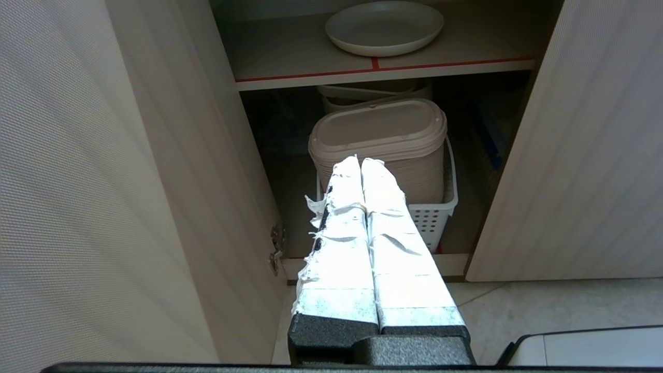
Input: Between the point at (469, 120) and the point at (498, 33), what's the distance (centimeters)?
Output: 29.2 cm
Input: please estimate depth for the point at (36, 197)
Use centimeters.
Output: 21.8 cm
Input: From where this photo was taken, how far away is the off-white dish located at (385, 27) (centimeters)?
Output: 61.3 cm
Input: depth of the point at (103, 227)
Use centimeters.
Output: 26.8 cm
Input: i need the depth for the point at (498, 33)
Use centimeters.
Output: 55.0 cm
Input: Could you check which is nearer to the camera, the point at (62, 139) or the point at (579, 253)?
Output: the point at (62, 139)
